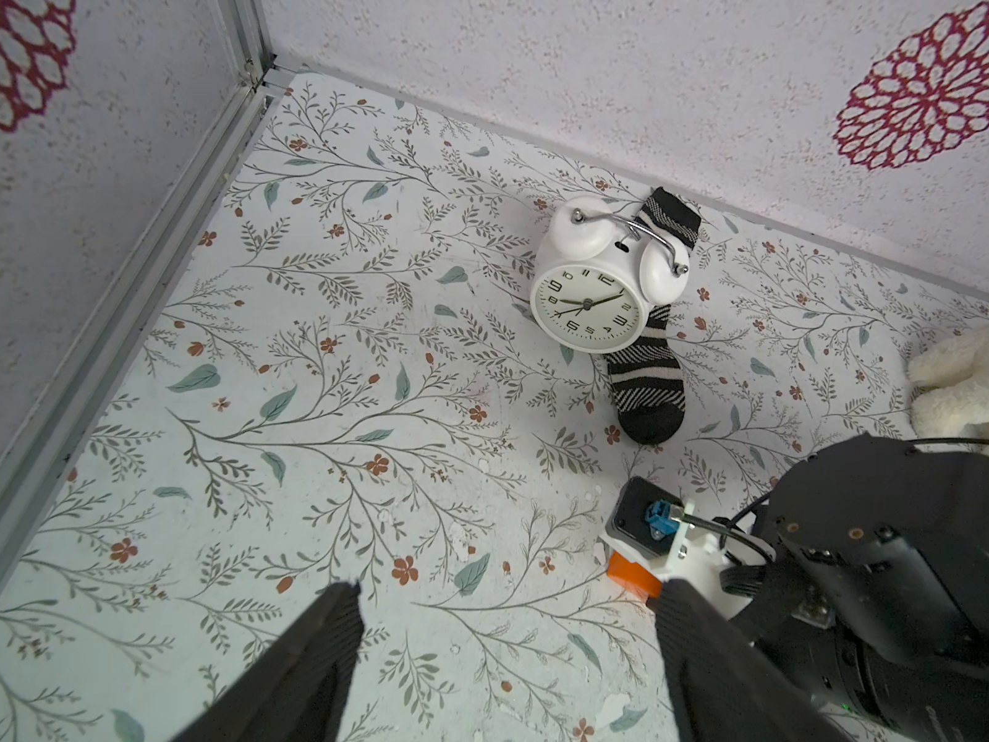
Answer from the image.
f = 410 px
Operator: Advance the TCP 20 centimeters along its approach direction: would it remain short of the white alarm clock?
Robot: Yes.
Operator: What direction, left or right, puts the gripper in line with the white alarm clock?
Robot: right
Operator: Is the sock right of the gripper or left of it?
Robot: right
